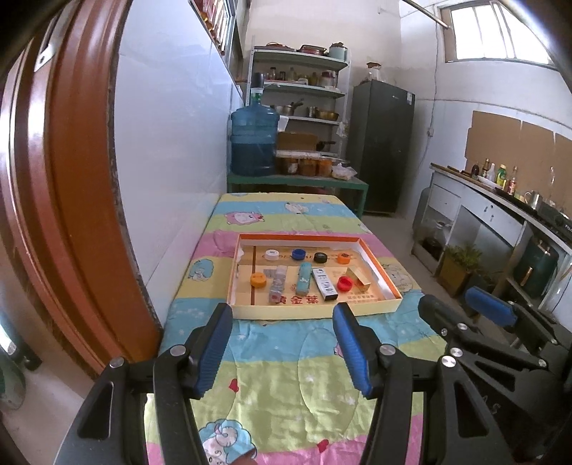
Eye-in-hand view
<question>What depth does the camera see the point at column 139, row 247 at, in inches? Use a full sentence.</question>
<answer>The camera sees the point at column 139, row 247 at a depth of 9.6 inches.</answer>
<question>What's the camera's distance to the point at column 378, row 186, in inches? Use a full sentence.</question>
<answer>The point at column 378, row 186 lies at roughly 84.1 inches from the camera.</answer>
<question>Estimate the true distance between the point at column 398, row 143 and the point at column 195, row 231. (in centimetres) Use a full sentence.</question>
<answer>A string stretched from the point at column 398, row 143 to the point at column 195, row 231 would measure 225.5 centimetres.</answer>
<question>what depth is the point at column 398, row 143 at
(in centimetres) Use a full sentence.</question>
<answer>The z-distance from the camera to the point at column 398, row 143 is 189.0 centimetres.</answer>
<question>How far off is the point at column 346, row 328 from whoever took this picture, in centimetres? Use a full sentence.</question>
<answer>The camera sees the point at column 346, row 328 at a depth of 9.7 centimetres.</answer>
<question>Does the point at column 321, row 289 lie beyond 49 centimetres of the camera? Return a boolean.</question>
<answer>false</answer>
